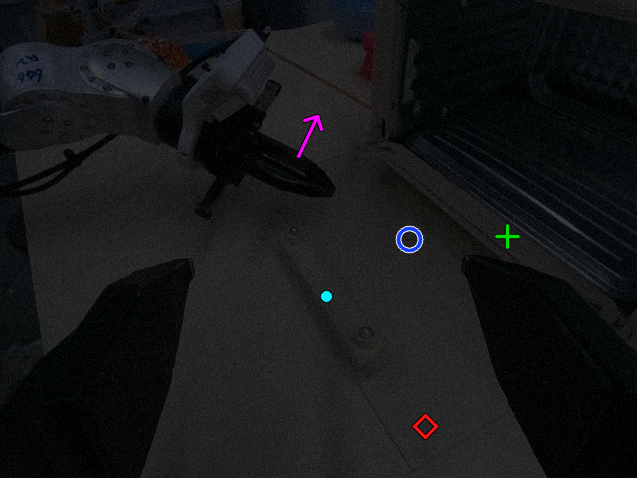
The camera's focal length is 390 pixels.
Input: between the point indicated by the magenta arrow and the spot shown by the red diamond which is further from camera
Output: The point indicated by the magenta arrow
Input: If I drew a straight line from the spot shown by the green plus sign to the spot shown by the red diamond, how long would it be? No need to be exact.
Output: 13 cm
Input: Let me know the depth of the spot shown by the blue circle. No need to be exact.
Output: 31 cm
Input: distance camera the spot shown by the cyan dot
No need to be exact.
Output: 26 cm
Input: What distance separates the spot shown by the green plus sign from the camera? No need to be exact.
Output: 26 cm
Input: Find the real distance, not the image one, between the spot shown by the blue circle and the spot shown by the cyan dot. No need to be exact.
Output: 10 cm
